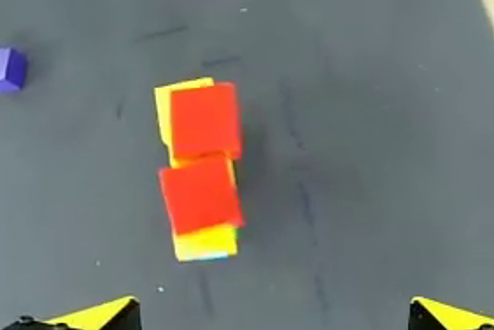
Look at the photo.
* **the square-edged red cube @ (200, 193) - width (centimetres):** 3
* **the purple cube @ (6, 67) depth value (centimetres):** 24
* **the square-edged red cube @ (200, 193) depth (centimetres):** 15
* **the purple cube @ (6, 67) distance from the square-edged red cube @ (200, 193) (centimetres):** 24
